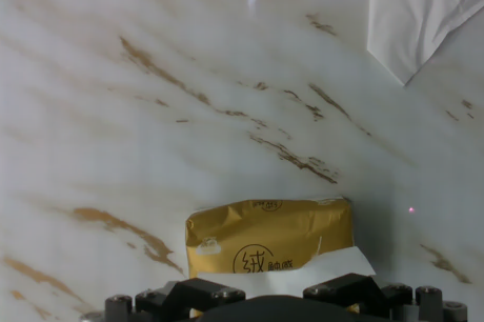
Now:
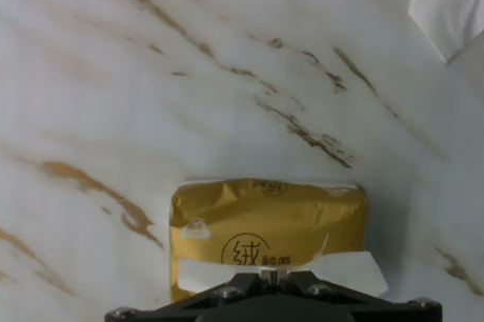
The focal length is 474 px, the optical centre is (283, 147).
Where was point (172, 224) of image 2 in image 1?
[188, 245]
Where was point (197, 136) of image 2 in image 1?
[202, 171]
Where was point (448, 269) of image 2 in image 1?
[435, 263]
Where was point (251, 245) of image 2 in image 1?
[257, 254]
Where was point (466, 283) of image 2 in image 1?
[453, 273]
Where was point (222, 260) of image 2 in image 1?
[234, 270]
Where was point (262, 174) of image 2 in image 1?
[261, 197]
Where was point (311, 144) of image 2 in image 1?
[300, 167]
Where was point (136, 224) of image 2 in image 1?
[157, 254]
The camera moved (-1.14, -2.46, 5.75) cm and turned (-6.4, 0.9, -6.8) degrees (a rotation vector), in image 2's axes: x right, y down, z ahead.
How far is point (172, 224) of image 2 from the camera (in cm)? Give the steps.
Same point in image 1: (188, 245)
Lens distortion: small
With the camera's turn undone = (188, 245) rotated by (6.4, -0.9, 6.8) degrees = (174, 179)
Disparity in y = 179 − 224 = -45 px
Pixels from centre = 179 − 147 = 32 px
Depth = (focal length × move down − pixels from centre × move ahead) / disparity = (474 × (-2.46) − 32 × 5.75) / (-45) = (-1166.04 − 184) / (-45) = -1350.04 / (-45) = 30.0 cm
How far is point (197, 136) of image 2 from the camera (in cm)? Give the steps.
Same point in image 1: (202, 171)
Lens distortion: small
With the camera's turn undone = (202, 171) rotated by (6.4, -0.9, 6.8) degrees = (195, 108)
Disparity in y = 108 − 136 = -28 px
Pixels from centre = 108 − 147 = -39 px
Depth = (focal length × move down − pixels from centre × move ahead) / disparity = (474 × (-2.46) − (-39) × 5.75) / (-28) = (-1166.04 − (-224.25)) / (-28) = -941.79 / (-28) = 33.6 cm
